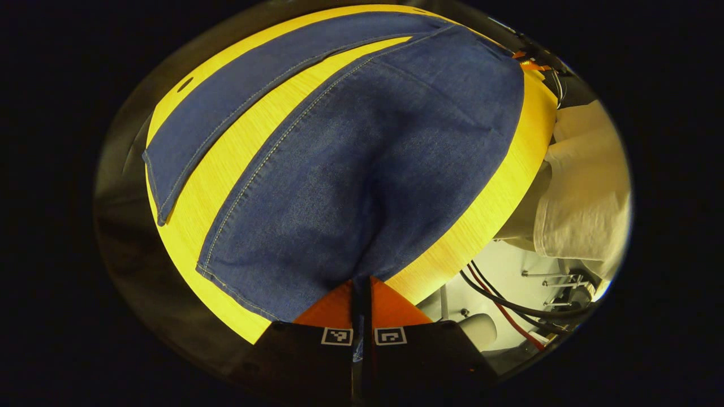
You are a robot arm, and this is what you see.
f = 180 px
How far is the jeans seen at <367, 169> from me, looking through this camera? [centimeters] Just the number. 12.5
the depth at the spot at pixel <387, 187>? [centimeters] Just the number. 12.4
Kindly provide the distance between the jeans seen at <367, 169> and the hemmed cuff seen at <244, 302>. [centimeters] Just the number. 17.9
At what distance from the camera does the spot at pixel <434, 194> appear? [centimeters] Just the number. 12.4
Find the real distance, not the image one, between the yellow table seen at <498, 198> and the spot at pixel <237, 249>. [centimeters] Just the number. 23.2
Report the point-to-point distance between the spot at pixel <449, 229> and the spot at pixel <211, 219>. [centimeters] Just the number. 21.4
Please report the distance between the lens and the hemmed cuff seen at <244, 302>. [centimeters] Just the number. 12.4
